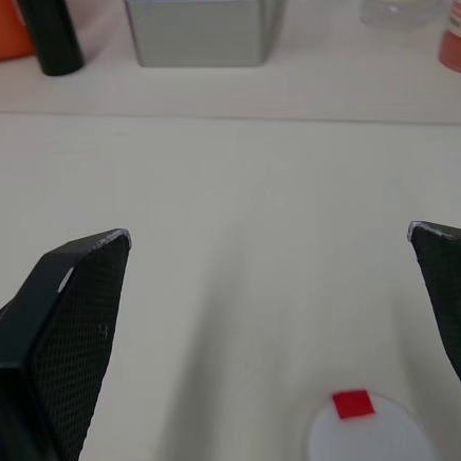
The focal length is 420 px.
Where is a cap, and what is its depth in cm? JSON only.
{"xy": [367, 435], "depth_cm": 12.1}
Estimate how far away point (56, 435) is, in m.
0.062
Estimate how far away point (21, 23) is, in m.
0.363
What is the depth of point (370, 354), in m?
0.143
